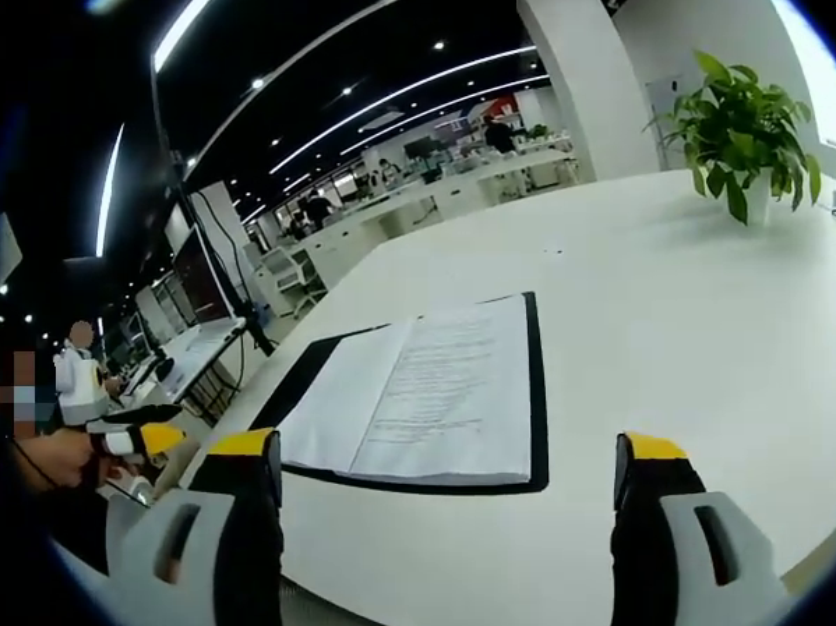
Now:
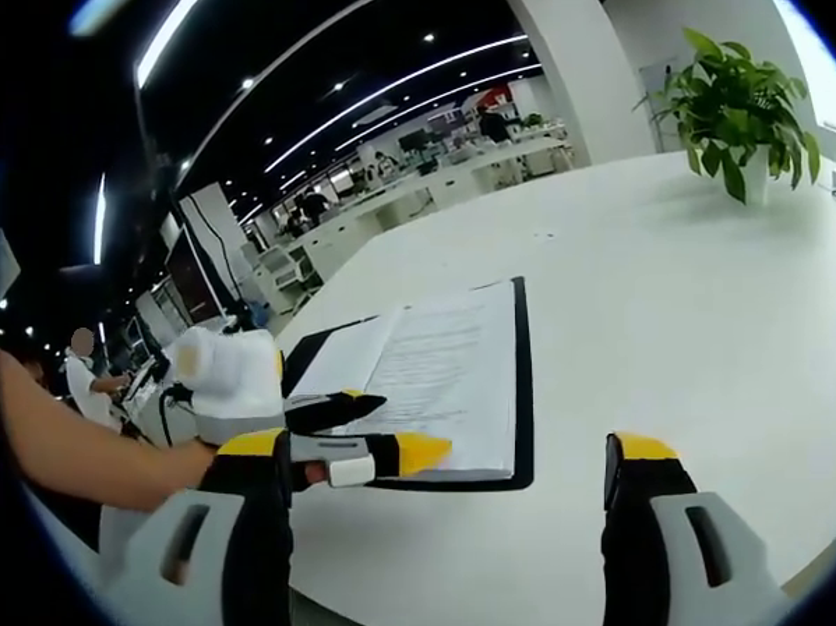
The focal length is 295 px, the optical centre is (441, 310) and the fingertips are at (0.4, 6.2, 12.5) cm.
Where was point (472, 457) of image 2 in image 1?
[490, 462]
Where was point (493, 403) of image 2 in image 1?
[509, 412]
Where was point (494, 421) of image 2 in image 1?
[511, 429]
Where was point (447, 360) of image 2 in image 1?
[462, 370]
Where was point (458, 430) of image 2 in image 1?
[476, 437]
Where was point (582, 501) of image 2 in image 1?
[595, 503]
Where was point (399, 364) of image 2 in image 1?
[415, 373]
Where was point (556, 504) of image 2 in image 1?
[571, 506]
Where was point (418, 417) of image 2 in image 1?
[435, 425]
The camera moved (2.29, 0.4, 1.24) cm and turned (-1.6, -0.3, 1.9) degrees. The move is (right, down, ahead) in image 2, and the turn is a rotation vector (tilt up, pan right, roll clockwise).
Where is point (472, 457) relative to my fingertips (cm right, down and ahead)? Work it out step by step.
Match in image 1: (490, 462)
Lens distortion: too large to triangulate
Estimated depth ≈ 21.7 cm
Right of the camera ≈ 2.5 cm
Down from the camera ≈ 12.0 cm
From the fingertips = (right, down, depth) − fingertips = (2.5, 12.0, 21.7) − (0.4, 6.2, 12.5) = (2.1, 5.8, 9.2) cm
If I closed now, would that point be between the fingertips? no
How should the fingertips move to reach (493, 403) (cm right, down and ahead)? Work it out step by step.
Match in image 1: (509, 412)
Lens distortion: too large to triangulate
Estimated depth ≈ 25.7 cm
Right of the camera ≈ 4.7 cm
Down from the camera ≈ 8.5 cm
From the fingertips = (right, down, depth) − fingertips = (4.7, 8.5, 25.7) − (0.4, 6.2, 12.5) = (4.3, 2.3, 13.2) cm
If I closed now, would that point be between the fingertips? no
